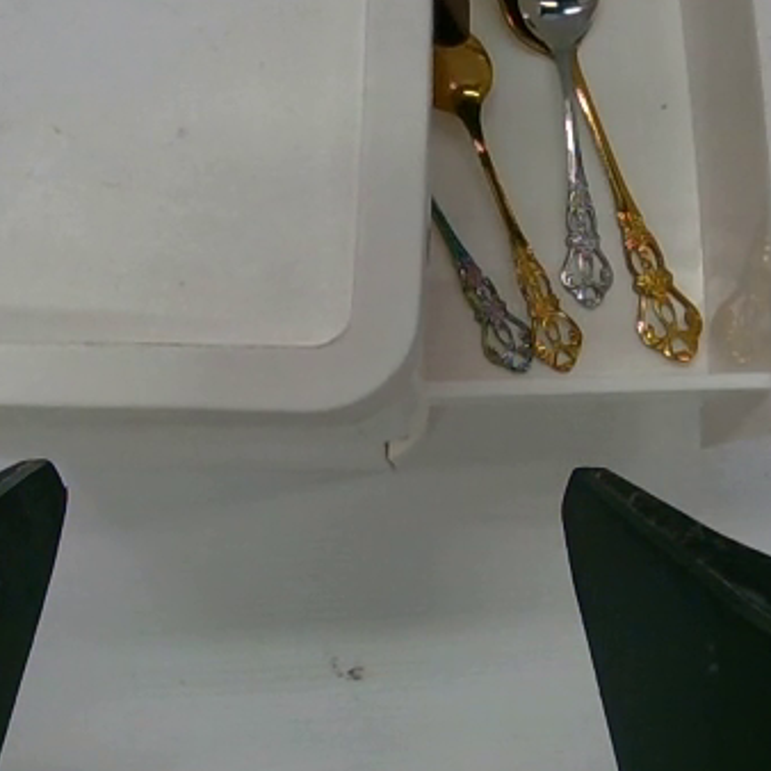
1. Which direction in the camera image, right or left, would you advise sending the gripper so it ends up nearer the gold spoon at (x=669, y=322)?
right
2. Would a rightward swipe starting at the gold spoon at (x=669, y=322), as seen by the camera, head toward the ornate iridescent handle at (x=507, y=350)?
no
